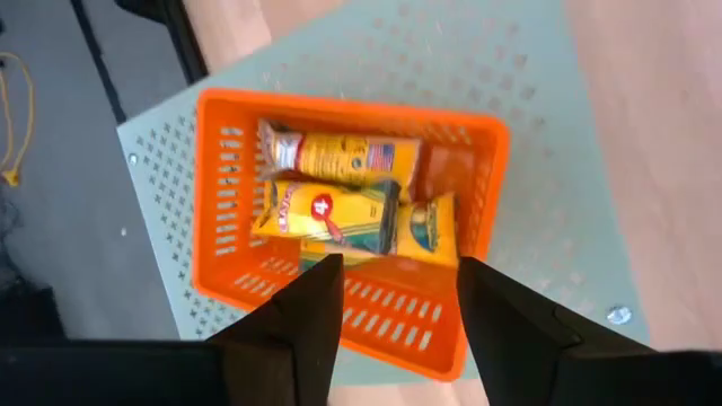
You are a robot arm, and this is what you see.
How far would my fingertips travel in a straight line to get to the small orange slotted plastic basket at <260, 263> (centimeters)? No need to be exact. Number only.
15
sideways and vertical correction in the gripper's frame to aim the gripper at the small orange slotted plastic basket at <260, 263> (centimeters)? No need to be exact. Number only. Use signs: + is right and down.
(-8, 6)
